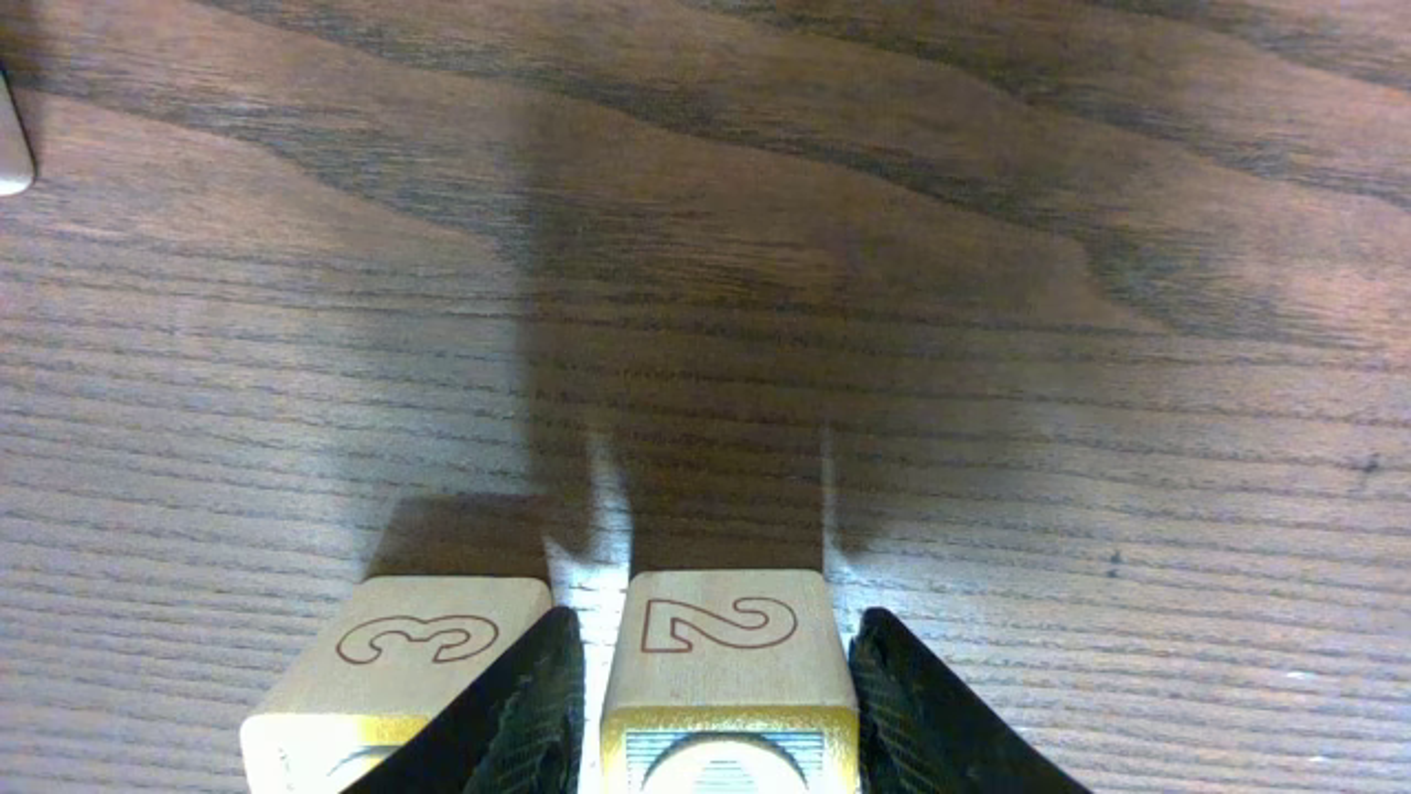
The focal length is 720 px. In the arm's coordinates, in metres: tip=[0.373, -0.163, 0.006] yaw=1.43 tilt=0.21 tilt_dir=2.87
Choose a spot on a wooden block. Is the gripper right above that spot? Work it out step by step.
Wooden block: pixel (733, 702)
Spot straight below the gripper: (703, 650)
Gap right in the image ≈ 0.003 m
Gap up in the image ≈ 0.007 m (measured in the arm's xy plane; from this camera angle, the point appears below the landing spot)
Image right, in the arm's axes = (cos(yaw), sin(yaw)) = (cos(1.43), sin(1.43)) = (0.140, 0.990)
Image up, in the arm's axes = (-sin(yaw), cos(yaw)) = (-0.990, 0.140)
Move = gap right × image right + gap up × image up = 0.003 × (0.140, 0.990) + 0.007 × (-0.990, 0.140) = (-0.007, 0.004) m
Target = tip + move = (0.373, -0.163) + (-0.007, 0.004) = (0.366, -0.159) m
Distance to move = √((-0.007)² + 0.004²) = 0.008 m
Lined up (within 0.02 m)? 0.008 < 0.02, so yes
